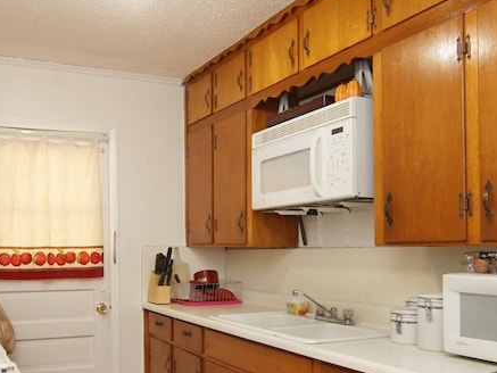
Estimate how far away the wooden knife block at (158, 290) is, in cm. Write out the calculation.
Opposite edges: (157, 274), (157, 304)
True span ≈ 19.9 cm
Apparent span = 304 − 274 = 30 px
Focal length ≈ 540 px
Distance from the camera = focal length × true span ÷ apparent span = 540 × 19.9 ÷ 30 = 358.2 cm
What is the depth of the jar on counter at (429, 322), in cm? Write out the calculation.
Opposite edges: (430, 294), (429, 350)
True span ≈ 20.7 cm
Apparent span = √((430 − 429)² + (350 − 294)²) = 56 px
Distance from the camera = focal length × true span ÷ apparent span = 540 × 20.7 ÷ 56 = 199.6 cm
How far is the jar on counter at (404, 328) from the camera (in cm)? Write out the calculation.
Opposite edges: (403, 307), (403, 344)
True span ≈ 14.4 cm
Apparent span = 344 − 307 = 37 px
Distance from the camera = focal length × true span ÷ apparent span = 540 × 14.4 ÷ 37 = 210.2 cm
